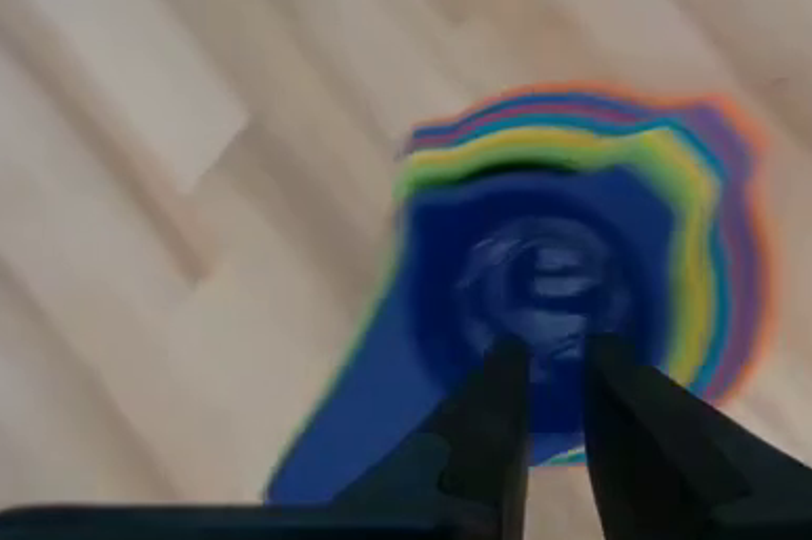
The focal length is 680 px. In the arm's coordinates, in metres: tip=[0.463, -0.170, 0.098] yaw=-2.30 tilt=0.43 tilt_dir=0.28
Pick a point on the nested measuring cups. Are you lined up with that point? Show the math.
Nested measuring cups: at (554, 284)
Where the gripper would land: (596, 324)
Gap right in the image: about -0.008 m
Gap up in the image: about 0.008 m
Image right, in the arm's axes = (cos(yaw), sin(yaw)) = (cos(-2.30), sin(-2.30)) = (-0.666, -0.746)
Image up, in the arm's axes = (-sin(yaw), cos(yaw)) = (0.746, -0.666)
Move = gap right * image right + gap up * image up = -0.008 * (-0.666, -0.746) + 0.008 * (0.746, -0.666) = (0.011, 0.001) m
Goal = tip + move = (0.463, -0.170) + (0.011, 0.001) = (0.474, -0.169) m
Distance to move = sqrt(0.011^2 + 0.001^2) = 0.011 m
Lined up (within 0.02 m)? 0.011 < 0.02, so yes
